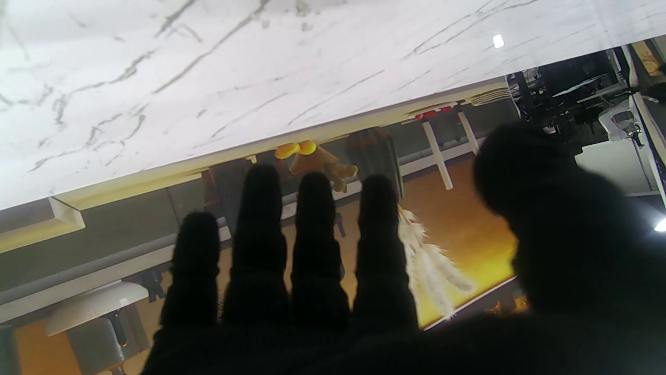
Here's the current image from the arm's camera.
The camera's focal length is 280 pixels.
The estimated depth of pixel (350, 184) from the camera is 67 centimeters.
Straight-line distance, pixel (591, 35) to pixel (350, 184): 46 centimeters.
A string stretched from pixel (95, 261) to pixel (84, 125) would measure 43 centimeters.
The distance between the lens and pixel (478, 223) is 75 centimeters.
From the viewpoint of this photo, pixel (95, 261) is 50 centimeters away.
